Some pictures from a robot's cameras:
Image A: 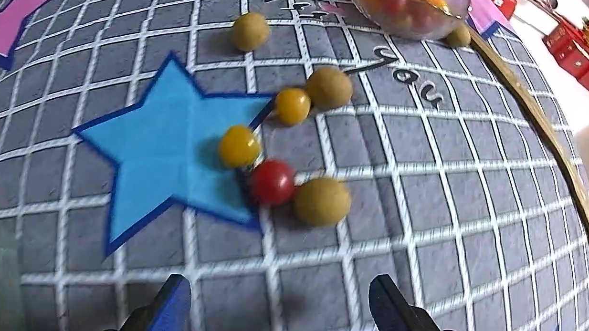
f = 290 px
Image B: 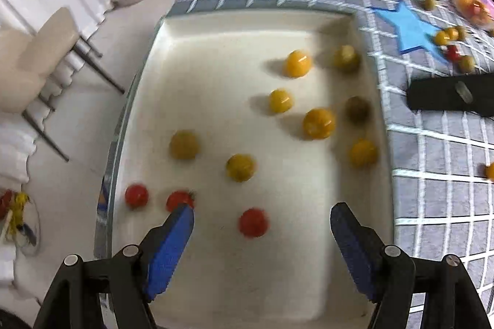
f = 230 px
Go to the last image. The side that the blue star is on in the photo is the right.
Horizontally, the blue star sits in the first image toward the left.
